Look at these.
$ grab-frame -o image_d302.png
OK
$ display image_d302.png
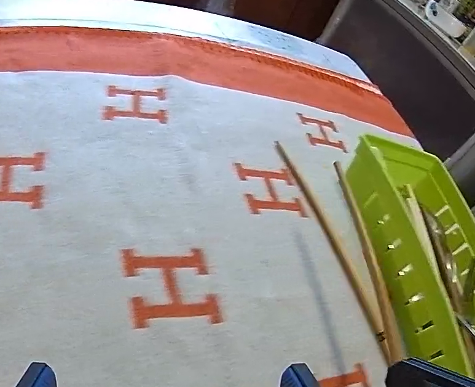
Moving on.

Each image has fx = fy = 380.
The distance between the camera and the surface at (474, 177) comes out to 676 mm.
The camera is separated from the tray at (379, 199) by 267 mm.
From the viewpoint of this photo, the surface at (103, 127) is 243 mm away.
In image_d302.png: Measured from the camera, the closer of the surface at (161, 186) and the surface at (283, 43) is the surface at (161, 186).
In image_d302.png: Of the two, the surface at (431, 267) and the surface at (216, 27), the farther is the surface at (216, 27).
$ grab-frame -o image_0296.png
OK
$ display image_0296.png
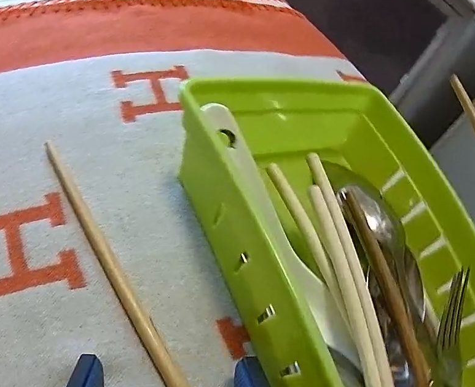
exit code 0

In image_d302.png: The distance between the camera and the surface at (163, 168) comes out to 238 mm.
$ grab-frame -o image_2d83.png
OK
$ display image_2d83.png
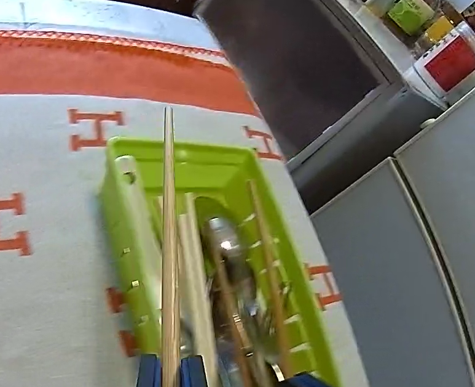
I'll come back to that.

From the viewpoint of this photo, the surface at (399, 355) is 565 mm away.
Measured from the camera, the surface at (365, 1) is 799 mm away.
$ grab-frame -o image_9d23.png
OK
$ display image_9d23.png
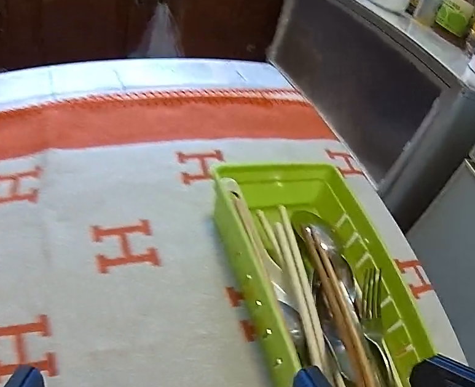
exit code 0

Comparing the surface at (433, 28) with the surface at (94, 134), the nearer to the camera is the surface at (94, 134).
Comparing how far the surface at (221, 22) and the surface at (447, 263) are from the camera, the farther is the surface at (221, 22).
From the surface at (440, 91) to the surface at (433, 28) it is 318 mm.
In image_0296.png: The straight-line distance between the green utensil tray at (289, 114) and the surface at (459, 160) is 469 mm.
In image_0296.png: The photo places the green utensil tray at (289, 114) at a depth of 174 mm.
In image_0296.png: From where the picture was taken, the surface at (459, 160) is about 516 mm away.
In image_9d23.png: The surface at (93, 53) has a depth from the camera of 919 mm.
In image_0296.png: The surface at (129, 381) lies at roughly 110 mm from the camera.
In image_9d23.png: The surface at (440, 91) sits 599 mm from the camera.
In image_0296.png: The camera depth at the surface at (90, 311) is 120 mm.
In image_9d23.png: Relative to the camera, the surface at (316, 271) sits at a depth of 279 mm.
